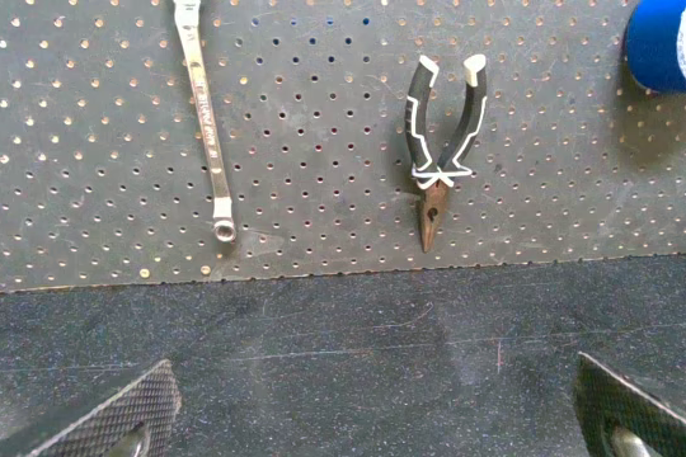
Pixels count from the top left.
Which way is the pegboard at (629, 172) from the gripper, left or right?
Right, I think.
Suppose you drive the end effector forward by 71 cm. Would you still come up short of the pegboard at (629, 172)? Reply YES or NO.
NO
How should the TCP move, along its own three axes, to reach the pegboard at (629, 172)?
Go 21.6 cm right, 4.2 cm down and 29.1 cm forward.
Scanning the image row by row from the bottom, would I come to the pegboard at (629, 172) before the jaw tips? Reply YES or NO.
NO.
